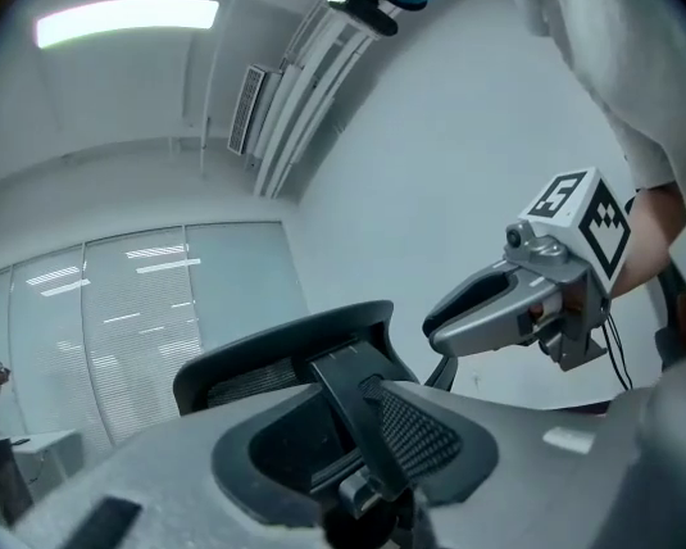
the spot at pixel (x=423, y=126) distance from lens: 1.15 metres
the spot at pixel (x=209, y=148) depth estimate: 1.92 metres
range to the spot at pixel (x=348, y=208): 1.78 metres
